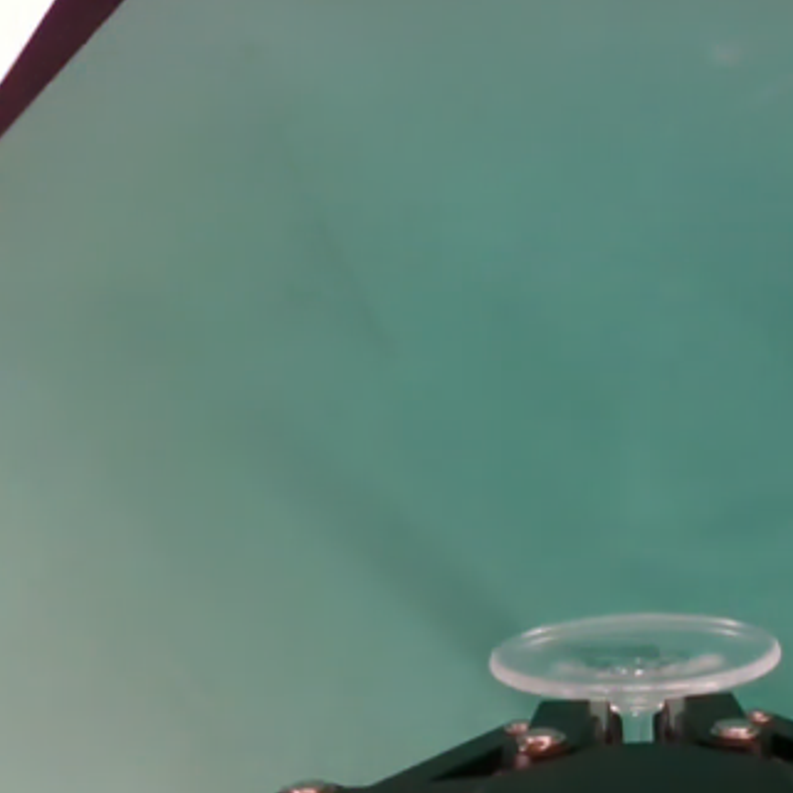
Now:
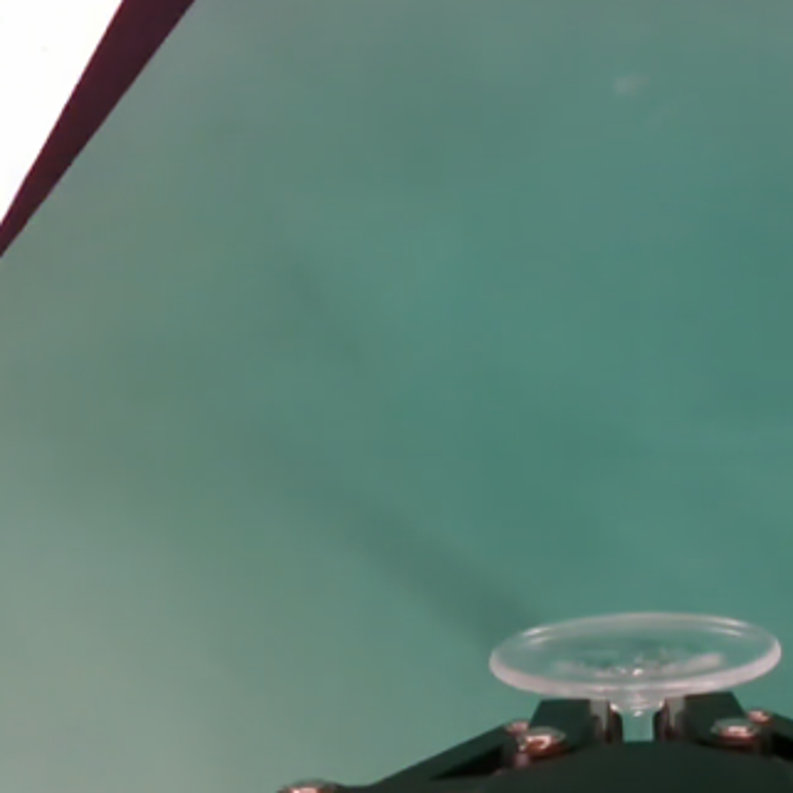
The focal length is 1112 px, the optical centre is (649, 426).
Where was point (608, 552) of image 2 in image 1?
[638, 582]
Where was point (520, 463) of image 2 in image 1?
[549, 475]
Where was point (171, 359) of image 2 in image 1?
[158, 316]
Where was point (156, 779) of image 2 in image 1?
[106, 786]
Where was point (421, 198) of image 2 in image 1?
[466, 162]
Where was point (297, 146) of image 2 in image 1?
[327, 85]
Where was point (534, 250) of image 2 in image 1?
[590, 237]
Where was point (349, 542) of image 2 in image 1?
[348, 544]
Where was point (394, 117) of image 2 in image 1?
[443, 63]
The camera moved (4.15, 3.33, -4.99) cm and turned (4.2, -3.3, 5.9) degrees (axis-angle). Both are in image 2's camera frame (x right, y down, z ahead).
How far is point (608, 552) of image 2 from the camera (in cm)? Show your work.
Match in image 1: (638, 582)
Lens distortion: small
Without the rotation = (638, 582) rotated by (-4.2, 3.3, -5.9) degrees = (723, 663)
Disparity in x = 723 − 608 = 115 px
Pixels from centre = 723 − 649 = 74 px
Depth = (focal length × move right − pixels from centre × move ahead) ÷ disparity = (1112 × 4.15 − 74 × (-4.99)) ÷ 115 = (4614.8 − (-369.26)) ÷ 115 = 4984.06 ÷ 115 = 43.3 cm
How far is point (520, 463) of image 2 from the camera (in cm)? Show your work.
Match in image 1: (549, 475)
Lens distortion: small
Without the rotation = (549, 475) rotated by (-4.2, 3.3, -5.9) degrees = (623, 563)
Disparity in x = 623 − 520 = 103 px
Pixels from centre = 623 − 649 = -26 px
Depth = (focal length × move right − pixels from centre × move ahead) ÷ disparity = (1112 × 4.15 − (-26) × (-4.99)) ÷ 103 = (4614.8 − 129.74) ÷ 103 = 4485.06 ÷ 103 = 43.5 cm
